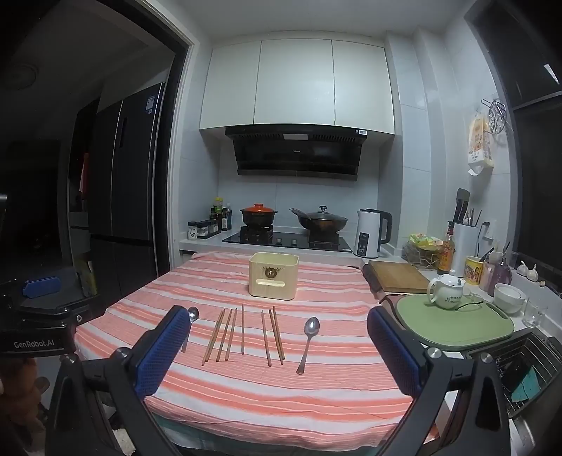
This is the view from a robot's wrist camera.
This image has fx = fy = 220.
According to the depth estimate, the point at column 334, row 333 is 521 mm from the camera.
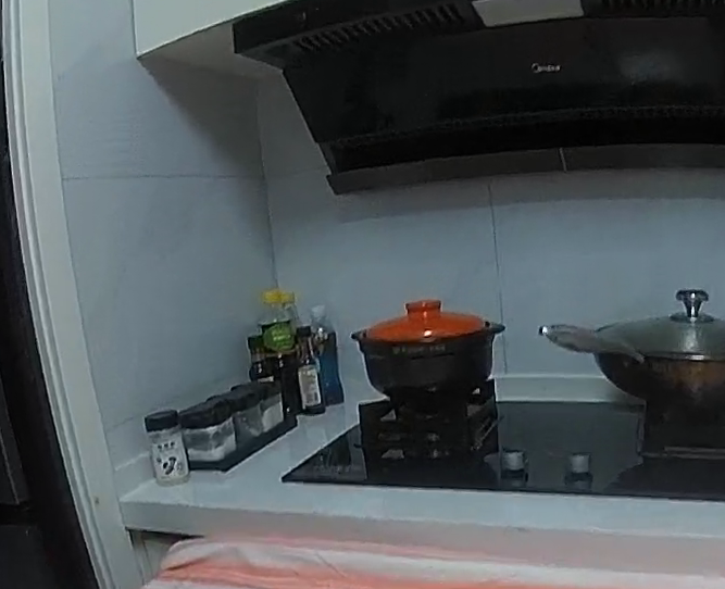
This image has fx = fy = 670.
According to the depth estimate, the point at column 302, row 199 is 1432 mm from the camera.
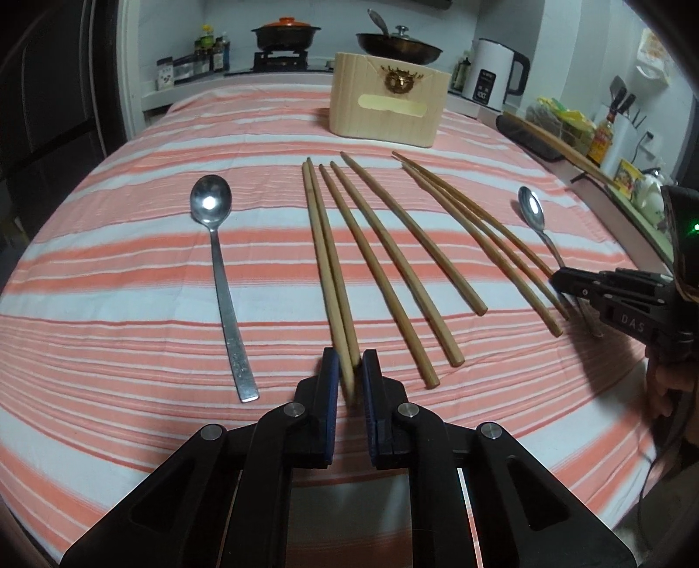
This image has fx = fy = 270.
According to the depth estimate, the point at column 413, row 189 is 250 mm from the camera.
